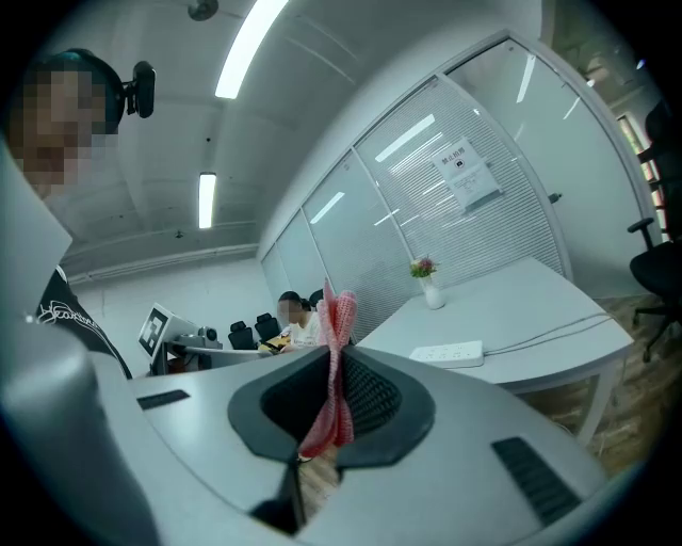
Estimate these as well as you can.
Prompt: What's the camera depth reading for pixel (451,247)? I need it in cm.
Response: 114 cm, roughly.

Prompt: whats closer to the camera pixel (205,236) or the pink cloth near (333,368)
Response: The pink cloth near (333,368) is nearer.

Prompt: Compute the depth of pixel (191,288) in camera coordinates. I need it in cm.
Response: Maybe 303 cm.

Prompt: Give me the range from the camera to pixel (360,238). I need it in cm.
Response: About 178 cm.

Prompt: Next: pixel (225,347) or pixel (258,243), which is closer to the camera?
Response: Pretty sure it's pixel (225,347).

